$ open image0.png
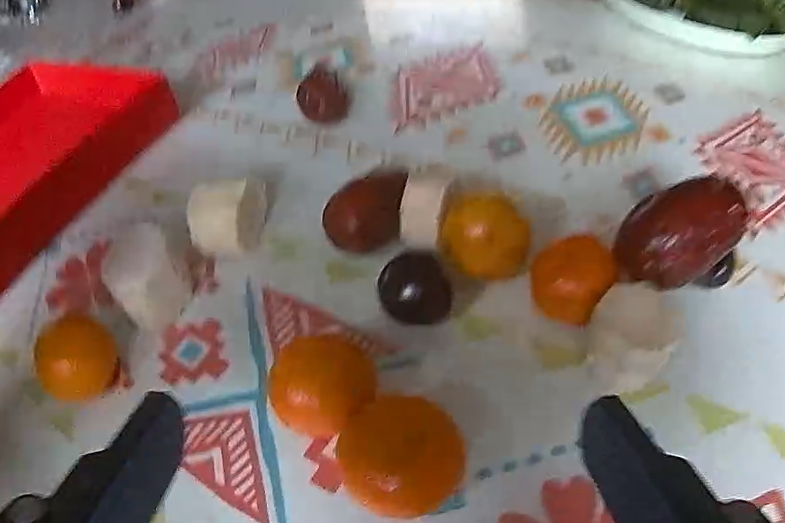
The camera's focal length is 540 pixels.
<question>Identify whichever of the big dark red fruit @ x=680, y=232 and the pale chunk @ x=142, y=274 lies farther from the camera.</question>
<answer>The pale chunk.</answer>
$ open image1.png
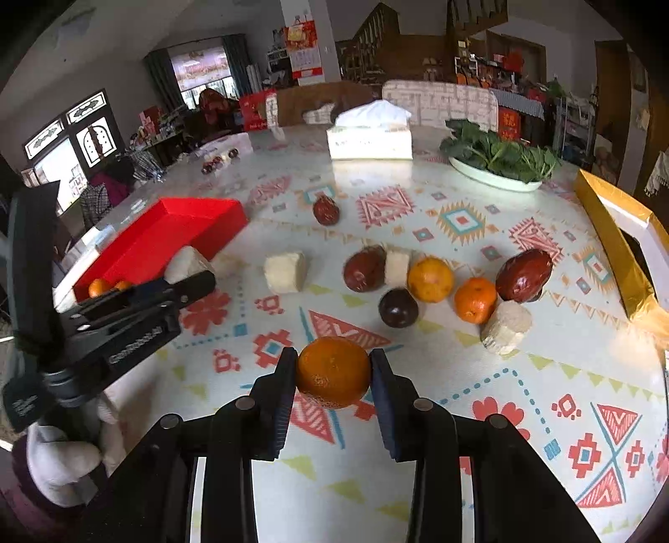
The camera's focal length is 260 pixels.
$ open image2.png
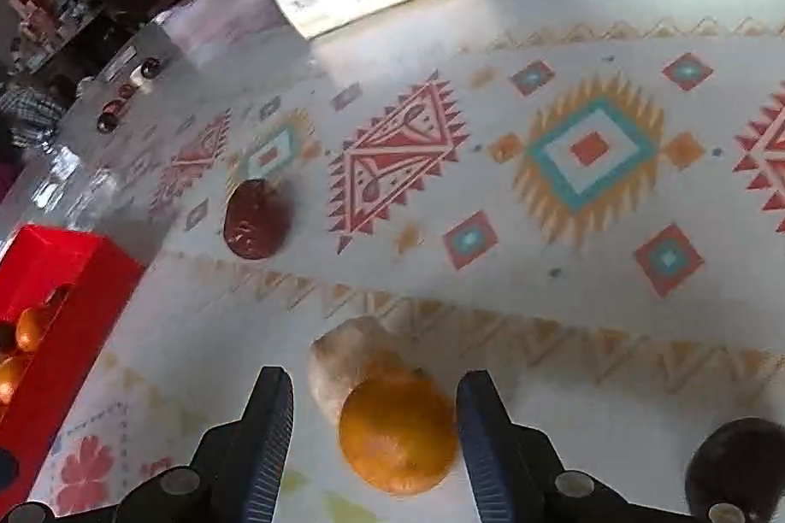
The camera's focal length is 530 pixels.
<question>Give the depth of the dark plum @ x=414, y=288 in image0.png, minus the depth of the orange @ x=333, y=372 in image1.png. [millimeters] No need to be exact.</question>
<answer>83 millimeters.</answer>
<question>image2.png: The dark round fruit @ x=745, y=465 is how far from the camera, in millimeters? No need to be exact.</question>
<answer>80 millimeters.</answer>
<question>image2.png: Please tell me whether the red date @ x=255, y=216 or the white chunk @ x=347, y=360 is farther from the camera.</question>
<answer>The red date.</answer>
